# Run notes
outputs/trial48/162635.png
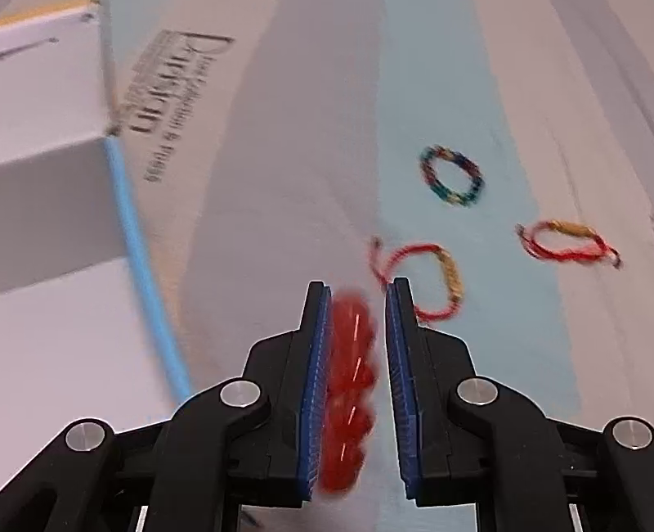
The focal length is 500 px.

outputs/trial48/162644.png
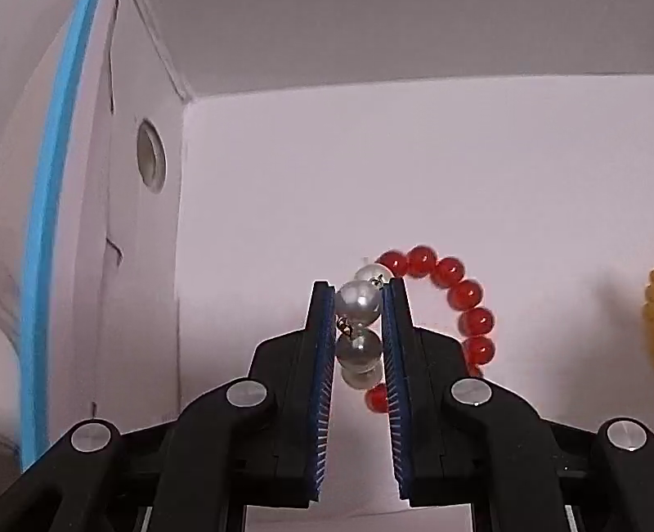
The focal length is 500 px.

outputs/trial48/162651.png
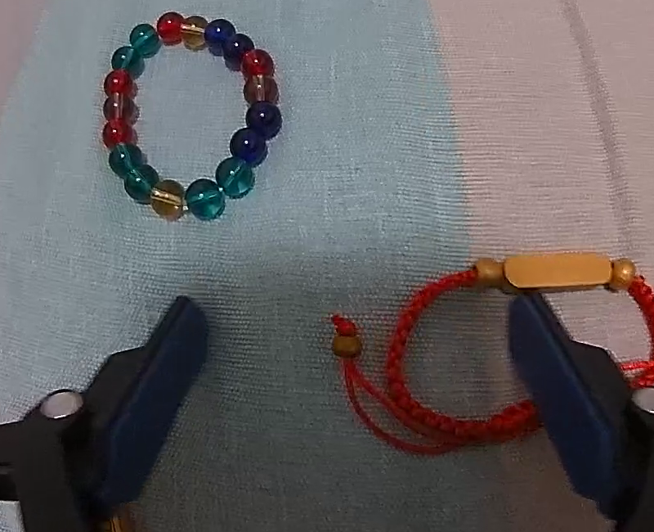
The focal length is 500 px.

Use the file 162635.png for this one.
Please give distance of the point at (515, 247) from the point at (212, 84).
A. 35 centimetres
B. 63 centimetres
A. 35 centimetres
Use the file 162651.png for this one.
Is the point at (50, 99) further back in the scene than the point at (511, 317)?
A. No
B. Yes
B. Yes
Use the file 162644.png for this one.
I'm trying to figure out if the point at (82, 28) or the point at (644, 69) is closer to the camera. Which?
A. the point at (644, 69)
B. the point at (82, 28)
B. the point at (82, 28)
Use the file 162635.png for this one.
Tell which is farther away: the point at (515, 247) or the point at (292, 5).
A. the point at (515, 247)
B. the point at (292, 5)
B. the point at (292, 5)
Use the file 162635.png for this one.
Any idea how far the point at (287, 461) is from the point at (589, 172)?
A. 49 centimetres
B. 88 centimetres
A. 49 centimetres
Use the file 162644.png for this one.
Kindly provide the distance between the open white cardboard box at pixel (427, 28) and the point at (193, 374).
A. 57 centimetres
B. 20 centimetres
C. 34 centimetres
B. 20 centimetres
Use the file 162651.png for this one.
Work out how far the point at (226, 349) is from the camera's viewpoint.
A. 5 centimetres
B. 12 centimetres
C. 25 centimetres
B. 12 centimetres
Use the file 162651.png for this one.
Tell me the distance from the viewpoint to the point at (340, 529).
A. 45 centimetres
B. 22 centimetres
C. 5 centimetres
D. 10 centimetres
D. 10 centimetres
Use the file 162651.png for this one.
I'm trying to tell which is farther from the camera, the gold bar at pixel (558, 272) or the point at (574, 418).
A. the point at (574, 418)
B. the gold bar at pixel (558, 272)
B. the gold bar at pixel (558, 272)
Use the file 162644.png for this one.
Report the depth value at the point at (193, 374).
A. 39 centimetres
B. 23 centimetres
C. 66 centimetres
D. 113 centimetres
B. 23 centimetres
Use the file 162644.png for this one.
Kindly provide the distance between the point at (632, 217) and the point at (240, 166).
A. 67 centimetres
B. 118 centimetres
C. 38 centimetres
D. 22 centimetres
D. 22 centimetres
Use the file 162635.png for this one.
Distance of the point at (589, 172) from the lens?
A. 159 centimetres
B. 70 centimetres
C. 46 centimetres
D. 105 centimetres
C. 46 centimetres
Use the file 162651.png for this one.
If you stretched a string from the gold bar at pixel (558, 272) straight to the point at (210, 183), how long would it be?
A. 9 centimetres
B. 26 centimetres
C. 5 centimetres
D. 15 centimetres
A. 9 centimetres
